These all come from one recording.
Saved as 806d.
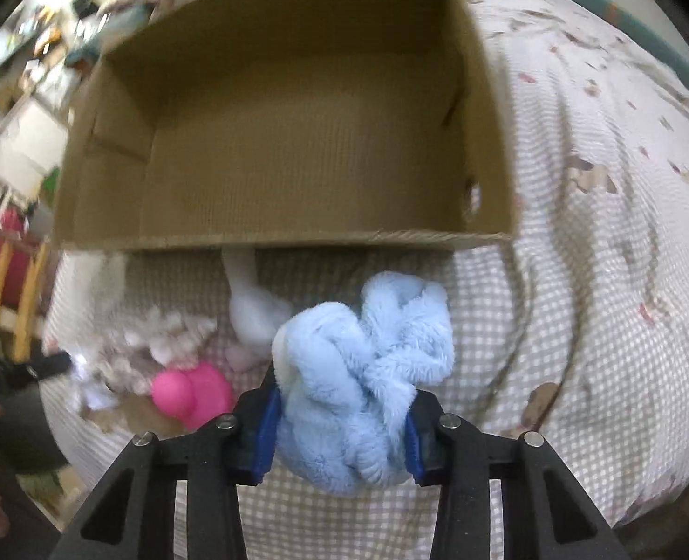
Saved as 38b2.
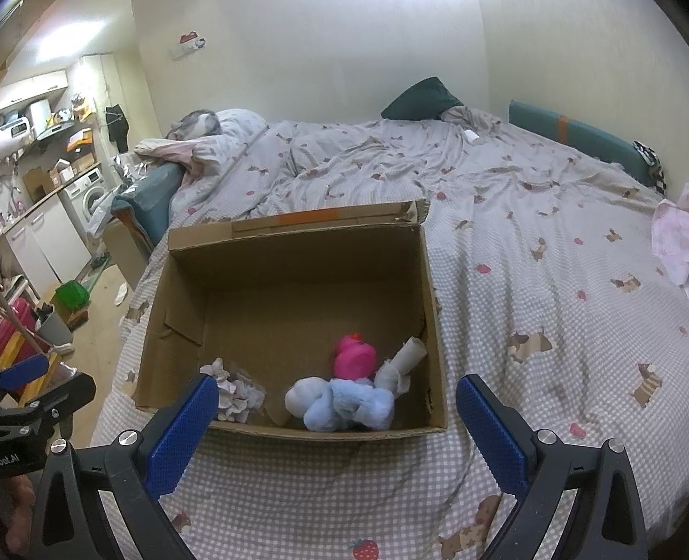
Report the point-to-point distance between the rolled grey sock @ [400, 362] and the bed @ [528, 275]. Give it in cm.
26.7 centimeters
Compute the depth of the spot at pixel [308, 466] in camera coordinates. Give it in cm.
22.5 centimeters
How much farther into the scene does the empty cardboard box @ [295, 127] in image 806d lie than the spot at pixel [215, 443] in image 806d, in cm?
13.0 centimeters
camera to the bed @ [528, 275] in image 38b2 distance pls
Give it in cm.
36.3 centimeters
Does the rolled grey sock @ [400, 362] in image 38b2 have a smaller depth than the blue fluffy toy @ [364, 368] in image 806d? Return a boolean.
false
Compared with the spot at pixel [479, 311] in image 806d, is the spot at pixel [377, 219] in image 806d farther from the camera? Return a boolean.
true
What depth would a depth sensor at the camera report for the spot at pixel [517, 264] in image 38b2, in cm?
38.5 centimeters
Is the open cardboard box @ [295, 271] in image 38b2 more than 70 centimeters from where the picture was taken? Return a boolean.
false
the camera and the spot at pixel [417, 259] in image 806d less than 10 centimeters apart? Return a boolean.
false
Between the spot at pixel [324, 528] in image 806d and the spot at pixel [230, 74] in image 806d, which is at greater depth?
the spot at pixel [230, 74] in image 806d
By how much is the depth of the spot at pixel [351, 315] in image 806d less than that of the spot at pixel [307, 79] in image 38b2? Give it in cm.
120.6 centimeters
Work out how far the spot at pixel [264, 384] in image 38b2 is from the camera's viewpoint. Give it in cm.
29.9 centimeters
